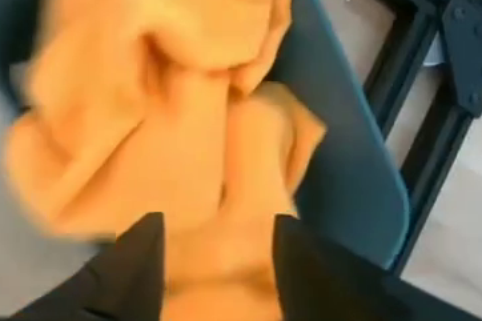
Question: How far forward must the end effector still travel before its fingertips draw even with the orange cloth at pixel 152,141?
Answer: 7.4 cm

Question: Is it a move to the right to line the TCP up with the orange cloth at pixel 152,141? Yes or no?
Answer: No

